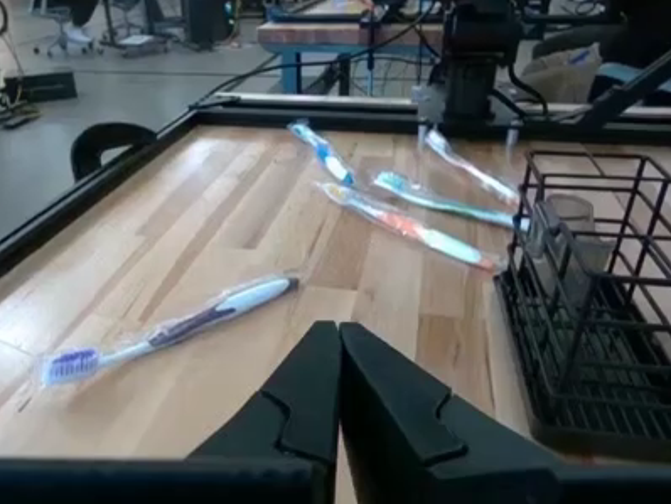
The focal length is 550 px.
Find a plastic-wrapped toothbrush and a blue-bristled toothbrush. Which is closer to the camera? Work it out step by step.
Plastic-wrapped toothbrush: at (393, 219), depth ~ 49.0 cm
Blue-bristled toothbrush: at (71, 366), depth ~ 31.7 cm
Depths: 31.7 < 49.0
Closer: blue-bristled toothbrush
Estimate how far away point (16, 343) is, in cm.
36.2
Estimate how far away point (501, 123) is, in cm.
66.9
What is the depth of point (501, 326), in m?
0.362
